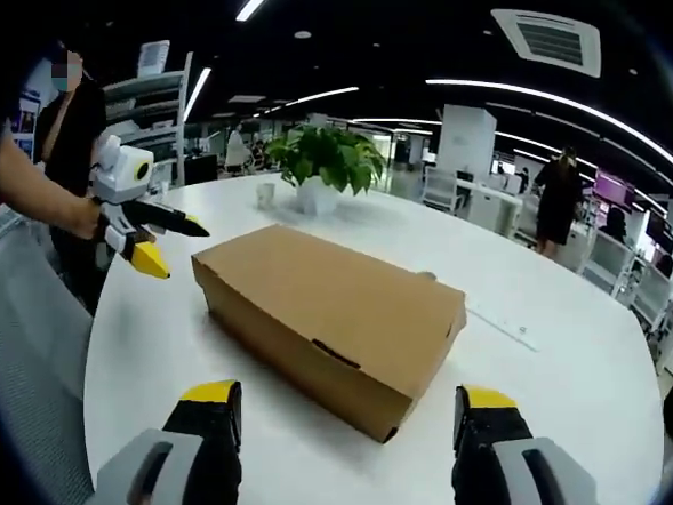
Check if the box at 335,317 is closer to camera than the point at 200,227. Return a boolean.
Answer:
true
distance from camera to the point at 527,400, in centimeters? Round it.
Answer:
18 centimeters
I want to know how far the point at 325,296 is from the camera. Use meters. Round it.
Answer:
0.21 meters
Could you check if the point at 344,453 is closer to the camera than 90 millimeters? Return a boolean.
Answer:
false
